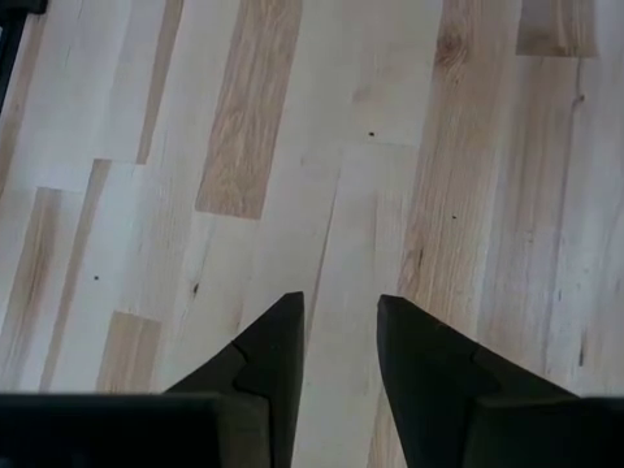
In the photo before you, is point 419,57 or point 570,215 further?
point 419,57

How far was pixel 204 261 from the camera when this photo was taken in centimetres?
26.4

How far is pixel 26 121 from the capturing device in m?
0.314

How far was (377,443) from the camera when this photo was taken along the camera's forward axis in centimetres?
22.5

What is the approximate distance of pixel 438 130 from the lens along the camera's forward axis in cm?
24.3

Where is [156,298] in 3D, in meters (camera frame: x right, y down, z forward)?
(-0.100, 0.041, 0.268)

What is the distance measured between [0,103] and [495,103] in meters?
0.360

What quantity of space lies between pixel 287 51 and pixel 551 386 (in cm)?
25.8

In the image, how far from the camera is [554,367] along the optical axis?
0.212 m

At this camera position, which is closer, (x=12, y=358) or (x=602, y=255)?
(x=602, y=255)

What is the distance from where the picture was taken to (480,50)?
0.244 m

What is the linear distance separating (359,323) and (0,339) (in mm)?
255

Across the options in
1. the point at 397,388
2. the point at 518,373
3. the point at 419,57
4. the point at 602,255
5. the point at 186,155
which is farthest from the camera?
the point at 186,155

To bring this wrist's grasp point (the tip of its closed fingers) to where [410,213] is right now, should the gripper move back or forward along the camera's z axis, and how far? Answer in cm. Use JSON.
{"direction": "forward", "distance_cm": 13.0}

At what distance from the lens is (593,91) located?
227 mm

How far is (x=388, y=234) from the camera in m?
0.240

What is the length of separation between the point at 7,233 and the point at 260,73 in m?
0.220

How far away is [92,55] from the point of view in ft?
1.013

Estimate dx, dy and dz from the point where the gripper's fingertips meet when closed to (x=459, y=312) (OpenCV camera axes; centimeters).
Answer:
(7.0, 2.3, 11.6)

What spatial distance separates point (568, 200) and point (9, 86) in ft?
1.305

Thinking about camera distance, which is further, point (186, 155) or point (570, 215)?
point (186, 155)

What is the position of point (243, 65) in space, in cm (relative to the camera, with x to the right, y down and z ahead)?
(-4.5, -11.1, 27.8)

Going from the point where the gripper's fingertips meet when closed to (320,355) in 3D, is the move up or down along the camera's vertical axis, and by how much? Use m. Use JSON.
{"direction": "down", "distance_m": 0.050}

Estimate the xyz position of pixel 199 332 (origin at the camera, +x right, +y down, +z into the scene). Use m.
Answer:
(-0.069, 0.061, 0.258)

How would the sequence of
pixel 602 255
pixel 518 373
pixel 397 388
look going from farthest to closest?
pixel 602 255, pixel 397 388, pixel 518 373

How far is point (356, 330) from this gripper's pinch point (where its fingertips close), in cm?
13.3

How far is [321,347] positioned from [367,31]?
193 mm
